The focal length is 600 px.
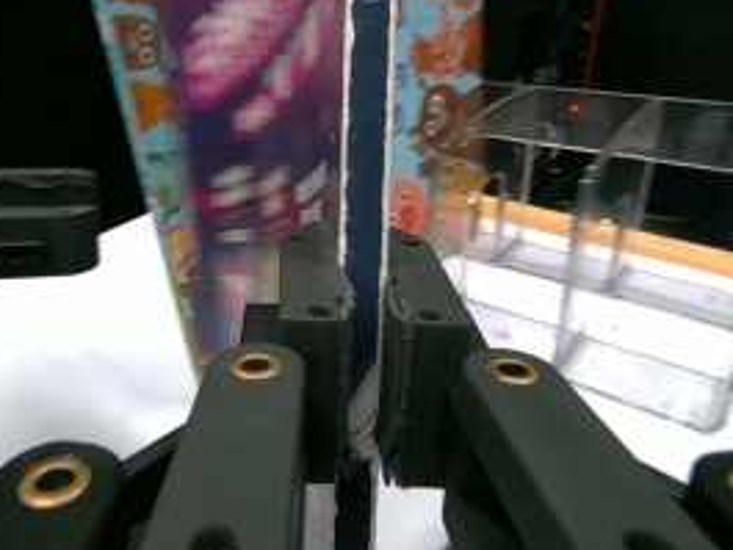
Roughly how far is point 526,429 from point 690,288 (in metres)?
0.42

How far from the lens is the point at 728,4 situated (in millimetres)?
1505

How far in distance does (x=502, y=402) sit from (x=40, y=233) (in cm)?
16.3

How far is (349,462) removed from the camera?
0.291 ft

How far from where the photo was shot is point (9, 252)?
17.9 cm

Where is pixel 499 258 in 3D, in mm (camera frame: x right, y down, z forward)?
(97, -13, 463)

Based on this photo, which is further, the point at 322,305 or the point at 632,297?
the point at 632,297

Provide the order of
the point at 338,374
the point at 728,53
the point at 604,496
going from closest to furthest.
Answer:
1. the point at 604,496
2. the point at 338,374
3. the point at 728,53

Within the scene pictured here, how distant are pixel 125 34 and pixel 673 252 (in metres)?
0.41

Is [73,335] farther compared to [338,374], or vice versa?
[73,335]

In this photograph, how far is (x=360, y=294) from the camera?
88 mm

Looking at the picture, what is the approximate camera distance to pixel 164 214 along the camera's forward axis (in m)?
0.28

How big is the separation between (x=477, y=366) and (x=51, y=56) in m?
1.12

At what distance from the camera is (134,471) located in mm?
66

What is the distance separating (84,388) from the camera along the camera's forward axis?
35.0 centimetres

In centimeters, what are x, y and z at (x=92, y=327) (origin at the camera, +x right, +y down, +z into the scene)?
(-19.2, 3.7, 40.4)

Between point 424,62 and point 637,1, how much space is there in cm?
165.2

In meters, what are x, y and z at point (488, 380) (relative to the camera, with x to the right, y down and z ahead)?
(0.014, 0.012, 0.074)

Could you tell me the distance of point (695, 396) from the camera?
337 mm

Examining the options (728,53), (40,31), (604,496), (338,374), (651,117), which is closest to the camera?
(604,496)

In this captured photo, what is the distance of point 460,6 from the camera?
0.40 m

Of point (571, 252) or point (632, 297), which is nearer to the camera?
point (571, 252)

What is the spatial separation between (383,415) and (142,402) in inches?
11.38
